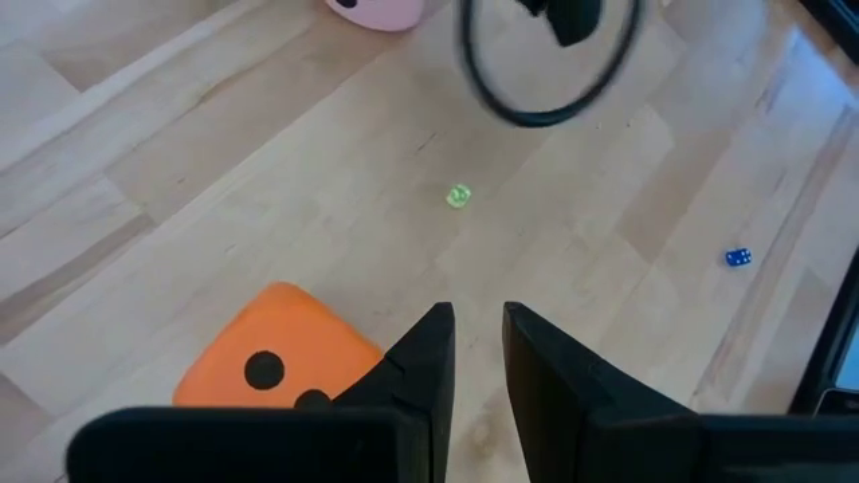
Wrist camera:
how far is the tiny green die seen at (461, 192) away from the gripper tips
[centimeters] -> 22.5 centimeters
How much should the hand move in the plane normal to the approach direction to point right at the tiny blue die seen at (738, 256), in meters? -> right: 0.272 meters, down: 0.090 meters
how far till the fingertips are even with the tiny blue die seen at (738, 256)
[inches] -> 10.9 inches
